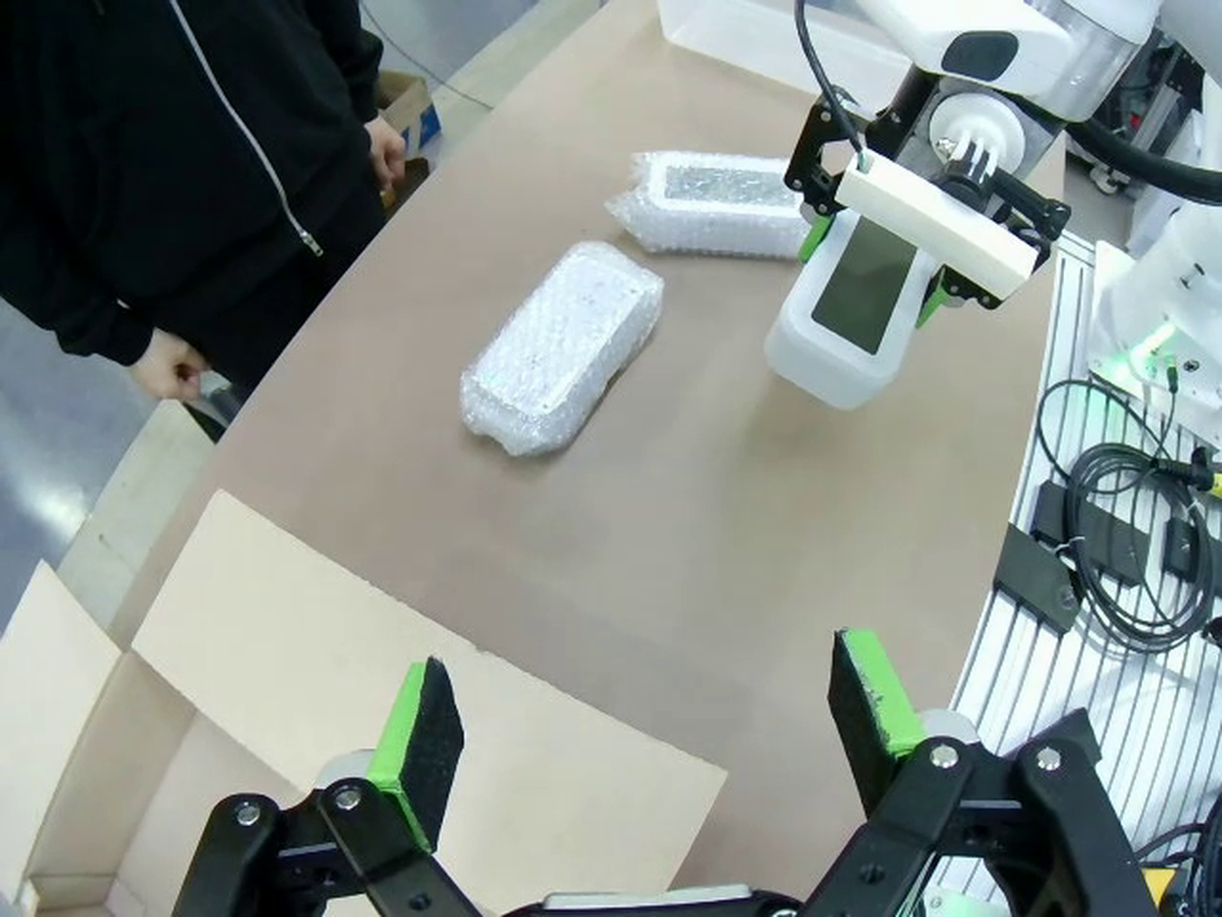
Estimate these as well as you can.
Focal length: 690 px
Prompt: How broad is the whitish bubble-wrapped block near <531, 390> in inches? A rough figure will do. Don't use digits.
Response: Three inches.

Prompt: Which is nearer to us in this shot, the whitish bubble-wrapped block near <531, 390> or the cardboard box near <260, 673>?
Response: The cardboard box.

